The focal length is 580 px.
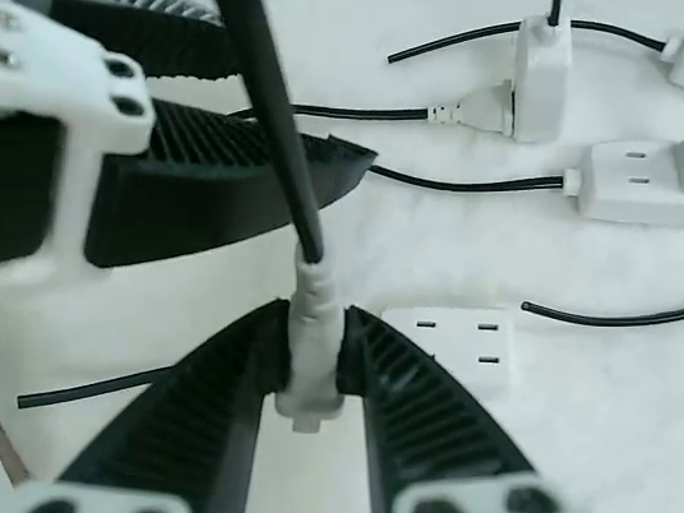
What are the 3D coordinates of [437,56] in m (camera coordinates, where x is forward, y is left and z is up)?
(0.301, -0.049, 0.104)

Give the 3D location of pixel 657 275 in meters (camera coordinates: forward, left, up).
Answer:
(0.234, -0.124, -0.007)

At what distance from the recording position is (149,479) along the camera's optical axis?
82 millimetres

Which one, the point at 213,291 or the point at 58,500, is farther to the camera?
the point at 213,291

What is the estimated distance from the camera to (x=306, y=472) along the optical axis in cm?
21.5

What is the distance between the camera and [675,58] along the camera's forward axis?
0.269m

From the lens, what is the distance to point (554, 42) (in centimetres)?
22.2

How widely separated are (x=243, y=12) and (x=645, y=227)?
0.220 metres

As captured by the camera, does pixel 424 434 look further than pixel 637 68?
No

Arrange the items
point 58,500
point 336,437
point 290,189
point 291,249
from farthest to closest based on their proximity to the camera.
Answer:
point 291,249 > point 336,437 > point 290,189 > point 58,500

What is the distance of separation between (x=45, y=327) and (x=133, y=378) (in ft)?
0.172

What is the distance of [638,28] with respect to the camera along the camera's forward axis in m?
0.294

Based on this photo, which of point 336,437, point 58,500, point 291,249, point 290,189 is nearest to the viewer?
point 58,500

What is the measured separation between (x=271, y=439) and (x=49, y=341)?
0.108 metres

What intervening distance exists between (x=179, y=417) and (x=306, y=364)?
0.120 feet

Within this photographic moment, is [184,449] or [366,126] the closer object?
[184,449]

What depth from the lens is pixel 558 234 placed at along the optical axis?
246 mm

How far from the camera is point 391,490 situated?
8.2cm

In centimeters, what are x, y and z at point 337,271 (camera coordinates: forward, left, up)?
(25.1, 0.2, -0.6)

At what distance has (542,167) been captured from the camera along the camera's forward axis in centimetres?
26.2

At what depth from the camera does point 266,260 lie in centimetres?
25.6

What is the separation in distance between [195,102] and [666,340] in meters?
0.245
